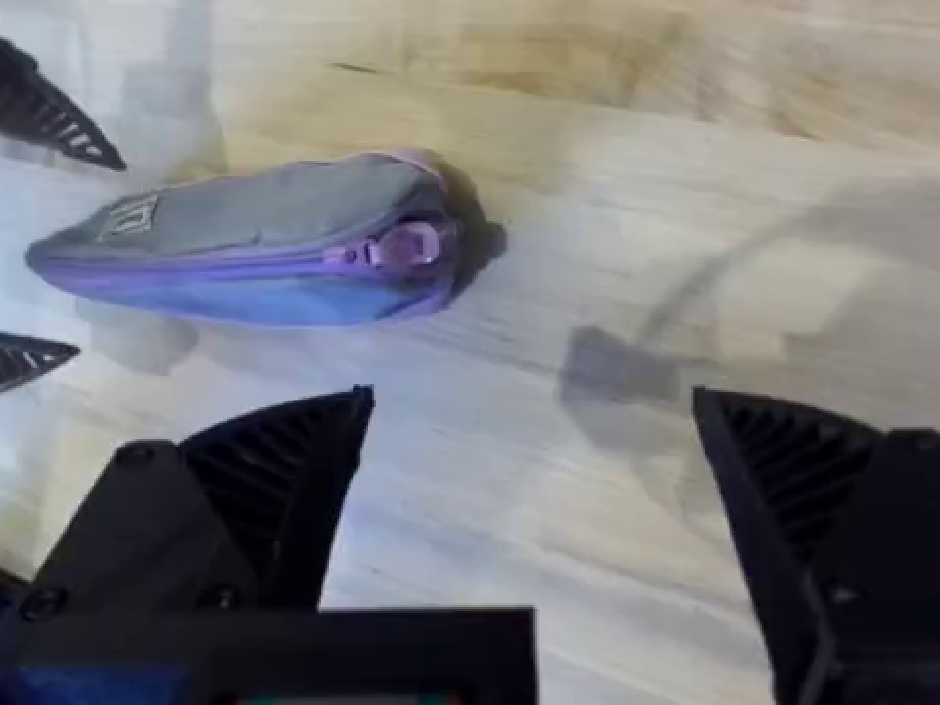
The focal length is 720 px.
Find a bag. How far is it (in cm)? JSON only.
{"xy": [265, 235], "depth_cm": 30.4}
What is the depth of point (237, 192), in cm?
33.6
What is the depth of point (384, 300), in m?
0.33
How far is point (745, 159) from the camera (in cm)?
32.8
